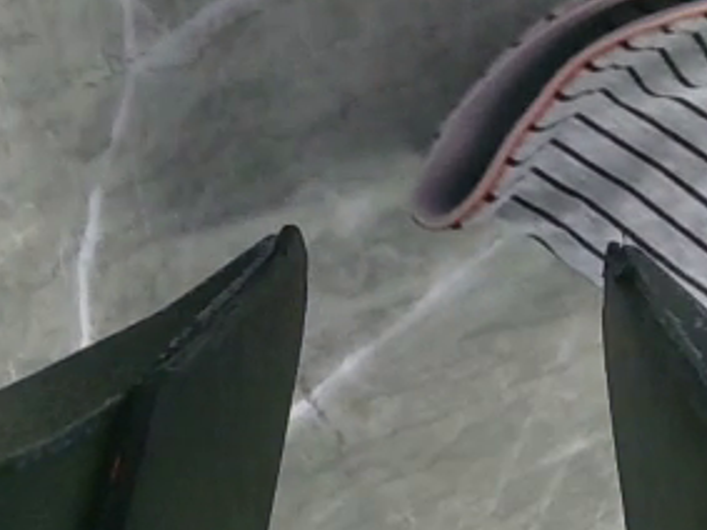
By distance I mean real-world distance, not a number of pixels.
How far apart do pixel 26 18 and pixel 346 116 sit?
0.161ft

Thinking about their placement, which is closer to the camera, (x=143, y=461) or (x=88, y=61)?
(x=143, y=461)

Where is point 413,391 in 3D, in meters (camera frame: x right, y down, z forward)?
(0.012, 0.025, 0.201)

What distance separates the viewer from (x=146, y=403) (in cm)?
9.0

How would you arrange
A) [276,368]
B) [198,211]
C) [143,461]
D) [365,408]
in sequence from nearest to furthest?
[143,461] → [276,368] → [198,211] → [365,408]

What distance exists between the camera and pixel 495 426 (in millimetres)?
215

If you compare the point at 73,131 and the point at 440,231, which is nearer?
the point at 73,131

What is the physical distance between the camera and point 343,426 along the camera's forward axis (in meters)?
0.201

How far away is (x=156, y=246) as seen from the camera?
16.3 cm

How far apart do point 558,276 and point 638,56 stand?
5.3 centimetres

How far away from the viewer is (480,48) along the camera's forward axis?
157mm

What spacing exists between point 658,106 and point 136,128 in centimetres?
8.5

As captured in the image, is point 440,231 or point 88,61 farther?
point 440,231

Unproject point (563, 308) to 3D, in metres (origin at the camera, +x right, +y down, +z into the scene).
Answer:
(0.043, 0.009, 0.199)

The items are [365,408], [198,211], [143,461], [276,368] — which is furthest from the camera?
[365,408]

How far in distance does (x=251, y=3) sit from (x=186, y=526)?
0.075m

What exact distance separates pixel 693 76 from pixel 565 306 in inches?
2.33

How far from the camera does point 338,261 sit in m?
0.176

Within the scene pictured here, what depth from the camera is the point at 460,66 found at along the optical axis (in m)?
0.158

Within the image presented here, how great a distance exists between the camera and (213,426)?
10.9 cm

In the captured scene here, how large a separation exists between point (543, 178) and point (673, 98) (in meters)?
0.026

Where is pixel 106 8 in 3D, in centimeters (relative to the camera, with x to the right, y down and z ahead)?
(-3.4, -3.6, 13.7)

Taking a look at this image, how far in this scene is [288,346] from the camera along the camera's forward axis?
0.477ft
